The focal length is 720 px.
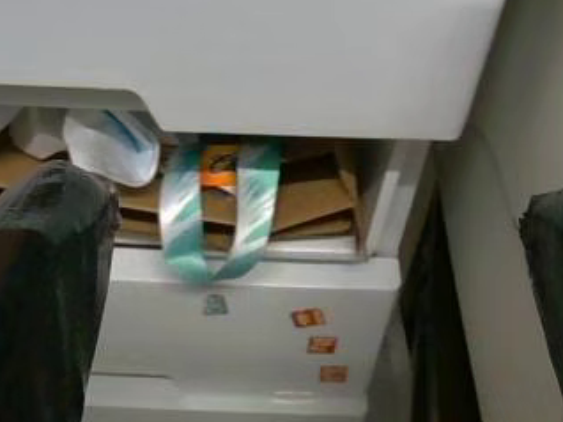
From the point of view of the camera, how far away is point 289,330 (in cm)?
48.9

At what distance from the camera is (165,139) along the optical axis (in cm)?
38.6

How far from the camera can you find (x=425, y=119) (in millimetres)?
341

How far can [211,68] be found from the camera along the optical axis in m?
0.313

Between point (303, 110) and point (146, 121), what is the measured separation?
0.279 feet

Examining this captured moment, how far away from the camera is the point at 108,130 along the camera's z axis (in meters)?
0.360

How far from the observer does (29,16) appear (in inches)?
11.41

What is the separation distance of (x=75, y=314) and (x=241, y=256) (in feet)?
1.026

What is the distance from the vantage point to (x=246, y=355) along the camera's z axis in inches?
20.12

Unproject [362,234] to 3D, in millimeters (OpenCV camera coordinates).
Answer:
(47, 14, 432)

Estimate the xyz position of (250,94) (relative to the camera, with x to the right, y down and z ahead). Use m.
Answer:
(-0.014, -0.052, 0.326)

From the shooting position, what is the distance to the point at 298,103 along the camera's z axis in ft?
1.084

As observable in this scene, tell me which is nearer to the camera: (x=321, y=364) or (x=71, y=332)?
(x=71, y=332)

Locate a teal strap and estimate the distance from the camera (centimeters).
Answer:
[254,201], 39.6 centimeters

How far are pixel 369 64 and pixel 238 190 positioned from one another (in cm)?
11.5

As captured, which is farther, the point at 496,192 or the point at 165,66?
the point at 496,192

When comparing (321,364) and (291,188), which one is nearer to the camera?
(291,188)

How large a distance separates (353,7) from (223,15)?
0.174 ft
